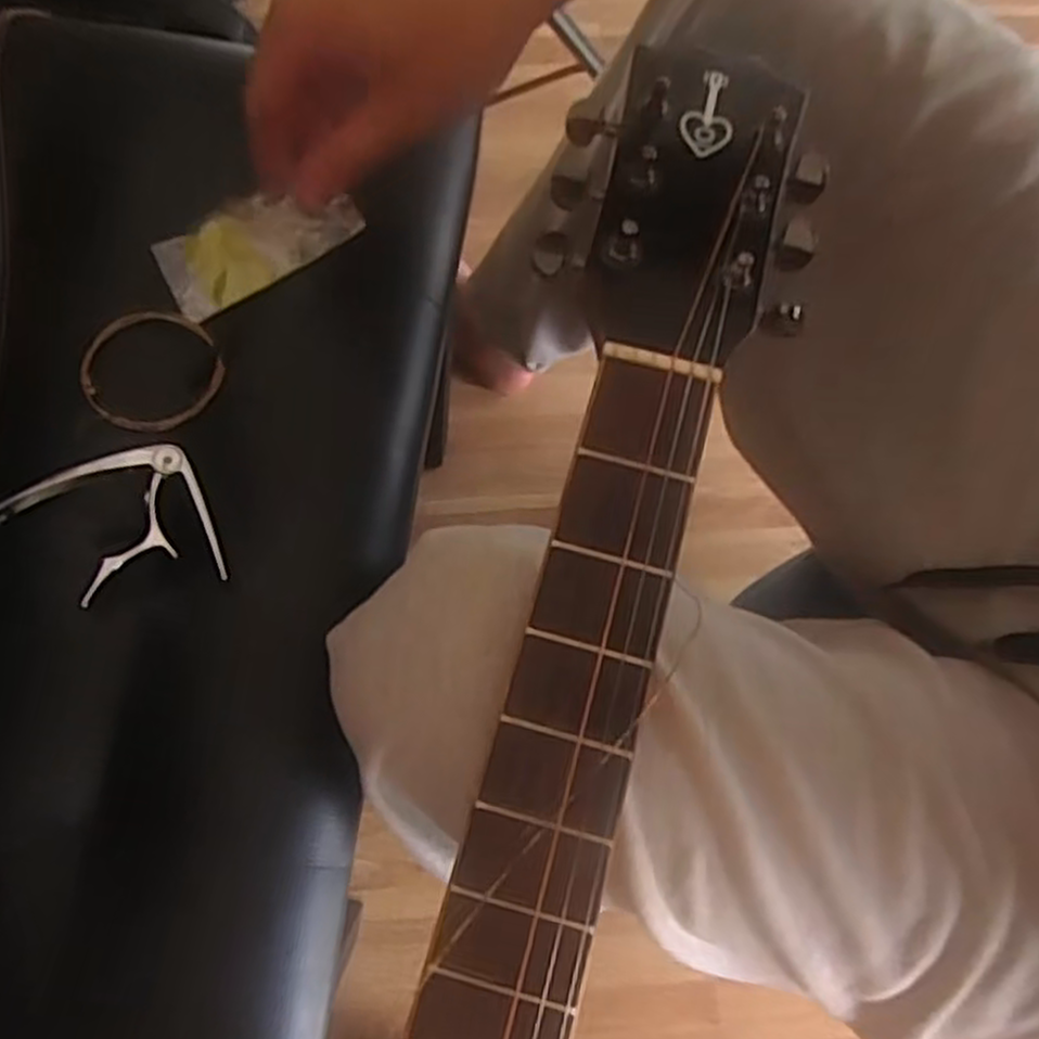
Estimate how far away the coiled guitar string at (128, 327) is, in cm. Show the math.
Opposite edges: (78, 372), (226, 372)
Actual span ≈ 6.9 cm
Span in pixels = 226 - 78 = 148 px
Focal length ≈ 830 px
Depth = focal length × actual span / span in pixels = 830 × 6.9 / 148 = 38.7 cm
